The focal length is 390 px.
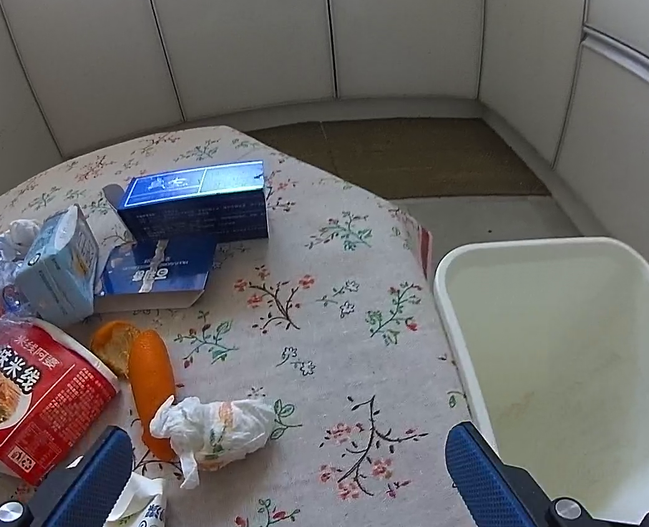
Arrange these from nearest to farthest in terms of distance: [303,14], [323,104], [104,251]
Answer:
[104,251], [303,14], [323,104]

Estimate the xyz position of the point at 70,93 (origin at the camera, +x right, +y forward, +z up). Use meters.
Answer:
(-0.651, 0.793, 0.487)

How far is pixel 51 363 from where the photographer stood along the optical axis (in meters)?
0.174

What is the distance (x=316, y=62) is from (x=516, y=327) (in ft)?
2.640

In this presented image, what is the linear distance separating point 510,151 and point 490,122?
141 millimetres

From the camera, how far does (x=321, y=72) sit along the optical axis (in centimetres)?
89.0

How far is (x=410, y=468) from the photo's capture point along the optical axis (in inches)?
6.45

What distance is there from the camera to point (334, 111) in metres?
0.990

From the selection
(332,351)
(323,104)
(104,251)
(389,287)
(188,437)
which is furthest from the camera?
(323,104)

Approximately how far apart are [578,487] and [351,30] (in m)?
0.975

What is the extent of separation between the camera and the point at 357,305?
0.238 m

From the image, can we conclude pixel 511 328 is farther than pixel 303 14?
No

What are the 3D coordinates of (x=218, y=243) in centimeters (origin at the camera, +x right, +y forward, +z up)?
(-8.1, 29.0, 1.7)

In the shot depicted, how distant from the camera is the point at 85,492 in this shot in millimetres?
63

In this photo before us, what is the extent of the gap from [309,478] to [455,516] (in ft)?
0.245

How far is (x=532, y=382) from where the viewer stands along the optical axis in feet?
1.286

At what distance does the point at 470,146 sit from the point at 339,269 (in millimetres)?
811

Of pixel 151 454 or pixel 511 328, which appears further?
pixel 511 328

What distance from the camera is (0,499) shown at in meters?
0.142

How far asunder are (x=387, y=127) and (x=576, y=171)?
20.30 inches

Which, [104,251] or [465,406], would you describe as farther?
[104,251]

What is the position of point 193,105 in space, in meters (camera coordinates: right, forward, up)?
(-0.327, 0.905, 0.424)

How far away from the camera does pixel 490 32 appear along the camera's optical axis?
0.788 meters
